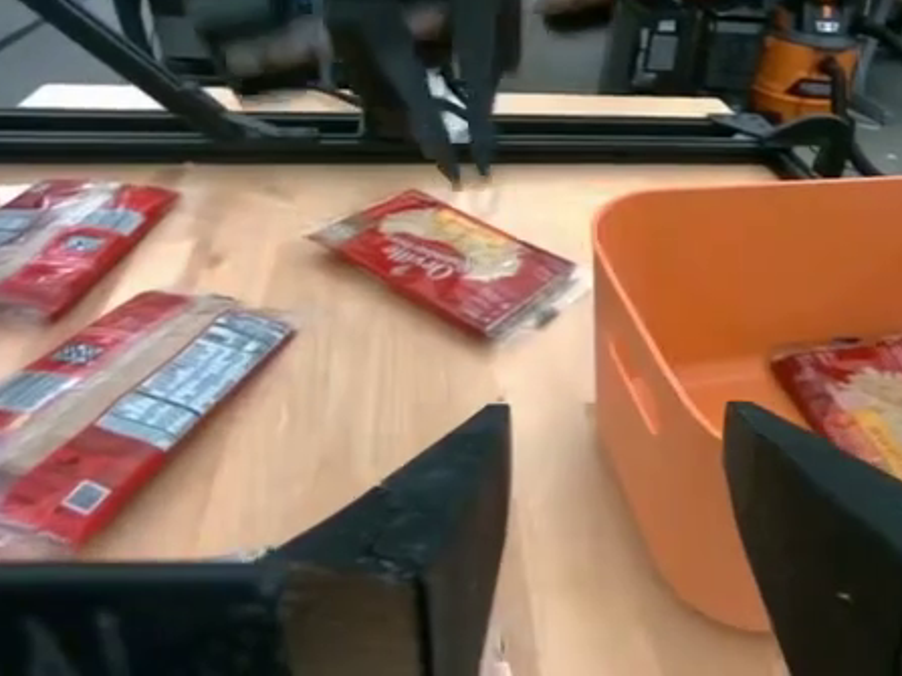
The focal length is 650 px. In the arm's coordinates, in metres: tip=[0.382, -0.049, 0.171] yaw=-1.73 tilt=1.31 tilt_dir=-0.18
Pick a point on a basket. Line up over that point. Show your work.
Basket: at (743, 271)
Where the gripper would land: below the picture
Gap right in the picture ~ 0.099 m
Gap up in the picture ~ 0.221 m
Picture right, in the arm's axes = (cos(yaw), sin(yaw)) = (cos(-1.73), sin(-1.73)) = (-0.159, -0.987)
Picture up, in the arm's axes = (-sin(yaw), cos(yaw)) = (0.987, -0.159)
Move = gap right * picture right + gap up * picture up = 0.099 * (-0.159, -0.987) + 0.221 * (0.987, -0.159) = (0.202, -0.133) m
Target = tip + move = (0.382, -0.049) + (0.202, -0.133) = (0.584, -0.182) m
Length of the move = sqrt(0.202**2 + (-0.133)**2) = 0.242 m
Already lined up (within 0.02 m)? 0.242 >= 0.02, so no
